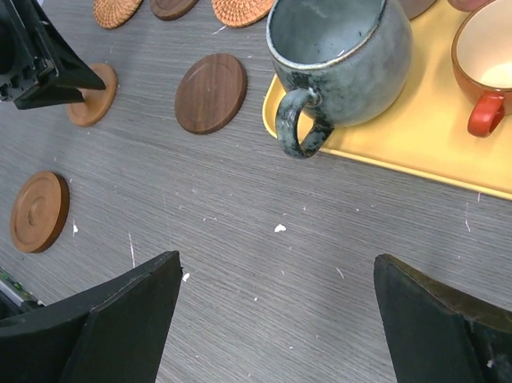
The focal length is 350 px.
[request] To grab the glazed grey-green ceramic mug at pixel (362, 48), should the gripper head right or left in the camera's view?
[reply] right
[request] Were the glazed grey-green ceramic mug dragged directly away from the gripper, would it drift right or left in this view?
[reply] right
